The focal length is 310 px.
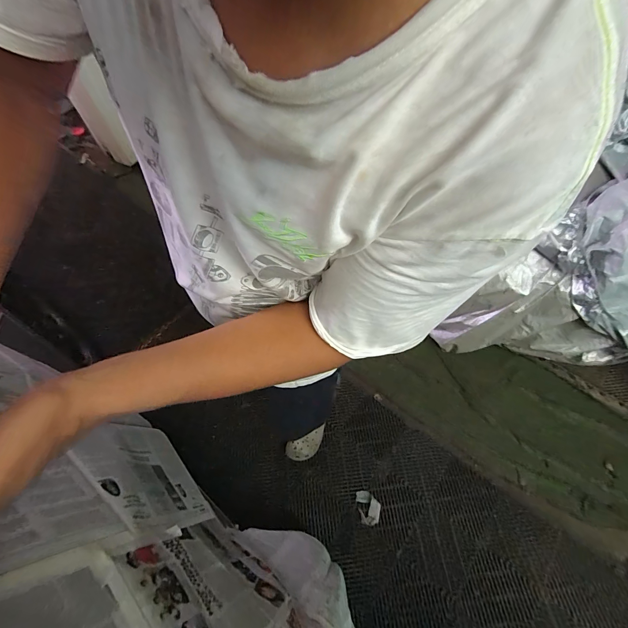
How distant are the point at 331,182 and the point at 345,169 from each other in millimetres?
13

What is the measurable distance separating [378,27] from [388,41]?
11 millimetres

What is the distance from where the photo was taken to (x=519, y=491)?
3.908ft

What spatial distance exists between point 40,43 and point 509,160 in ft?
1.06

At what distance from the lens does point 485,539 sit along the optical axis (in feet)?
3.61

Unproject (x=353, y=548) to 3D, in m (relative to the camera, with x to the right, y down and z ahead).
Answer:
(0.137, 0.822, 1.081)

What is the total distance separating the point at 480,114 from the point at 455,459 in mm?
1421

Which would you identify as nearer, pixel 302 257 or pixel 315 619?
pixel 302 257

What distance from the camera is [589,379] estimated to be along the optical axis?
1.41 metres

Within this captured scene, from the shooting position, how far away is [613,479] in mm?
1167

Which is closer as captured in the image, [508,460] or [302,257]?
[302,257]

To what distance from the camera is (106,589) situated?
0.33 m

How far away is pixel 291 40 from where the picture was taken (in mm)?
164

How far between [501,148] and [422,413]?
141.6 cm

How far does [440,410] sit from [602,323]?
67.3cm

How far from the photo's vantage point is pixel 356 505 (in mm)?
1158

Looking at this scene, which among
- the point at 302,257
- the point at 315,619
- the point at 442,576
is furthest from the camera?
the point at 442,576

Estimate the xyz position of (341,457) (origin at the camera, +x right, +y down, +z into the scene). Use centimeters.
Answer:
(11.2, 58.9, 126.5)

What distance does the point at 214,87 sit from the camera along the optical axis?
0.18 meters

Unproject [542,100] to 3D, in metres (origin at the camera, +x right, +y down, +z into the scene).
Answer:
(0.103, -0.096, 0.139)

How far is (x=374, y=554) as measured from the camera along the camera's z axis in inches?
42.42

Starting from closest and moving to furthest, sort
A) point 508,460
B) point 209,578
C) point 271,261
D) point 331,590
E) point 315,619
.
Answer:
1. point 271,261
2. point 209,578
3. point 315,619
4. point 331,590
5. point 508,460

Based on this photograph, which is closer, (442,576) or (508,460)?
(442,576)
